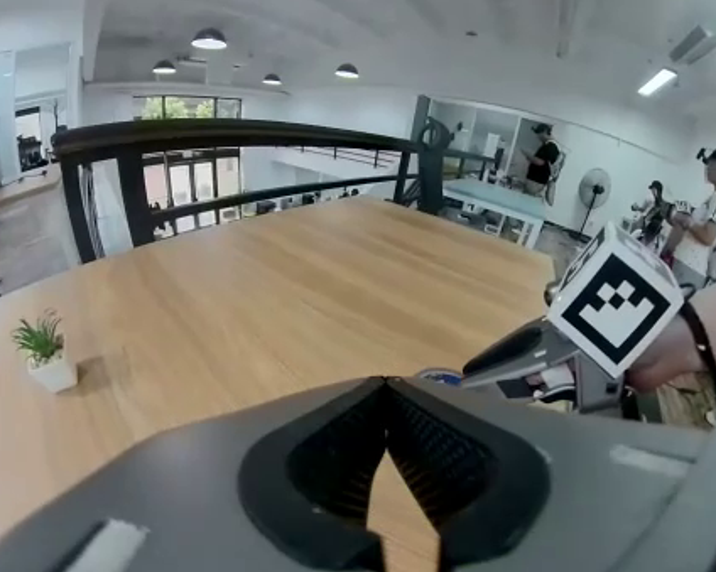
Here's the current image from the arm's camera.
<question>The spot at (475, 54) and the spot at (426, 247): which of them is farther from the lens? Format: JSON</question>
<answer>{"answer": "spot at (475, 54)"}</answer>
<question>Camera-to-spot at (311, 368) range? Use centimeters. Format: JSON</question>
<answer>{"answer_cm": 31.8}</answer>
<question>Guess how far the spot at (473, 49) is from the lens. Use centimeters. Format: JSON</question>
<answer>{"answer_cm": 377.2}</answer>
<question>Could you estimate how far the spot at (554, 83) is from the camera? Use centimeters. Format: JSON</question>
<answer>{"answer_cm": 322.4}</answer>
